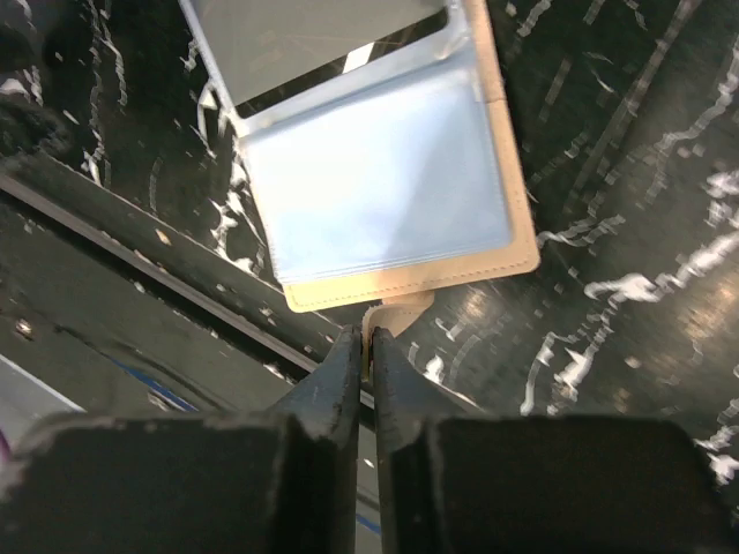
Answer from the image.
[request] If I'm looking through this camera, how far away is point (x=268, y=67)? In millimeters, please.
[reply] Roughly 161 millimeters.
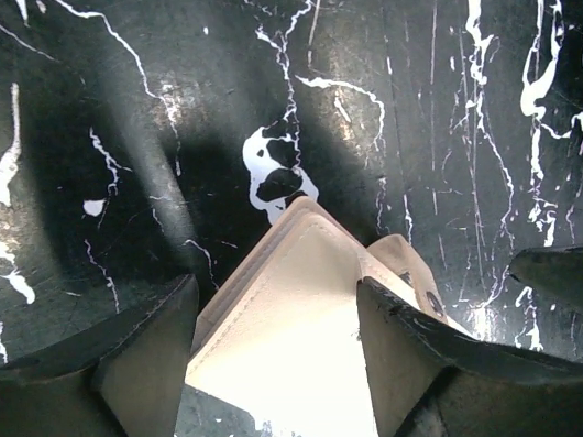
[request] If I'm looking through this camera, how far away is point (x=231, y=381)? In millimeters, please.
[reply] Roughly 148 millimeters.
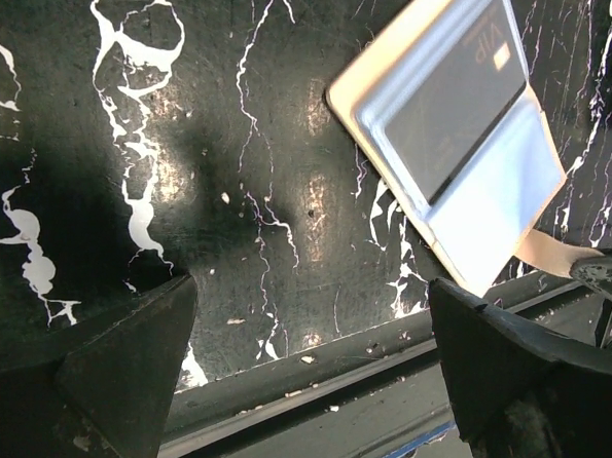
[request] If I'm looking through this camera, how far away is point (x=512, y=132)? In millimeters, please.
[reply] Roughly 210 millimeters.
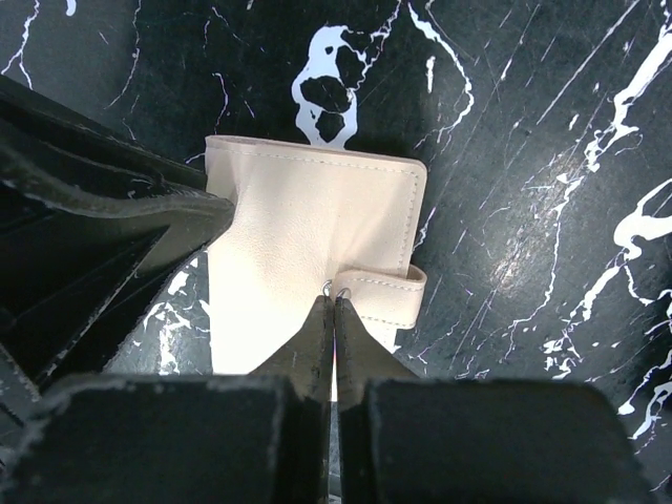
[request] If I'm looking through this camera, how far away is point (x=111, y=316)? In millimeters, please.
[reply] Roughly 113 millimeters.
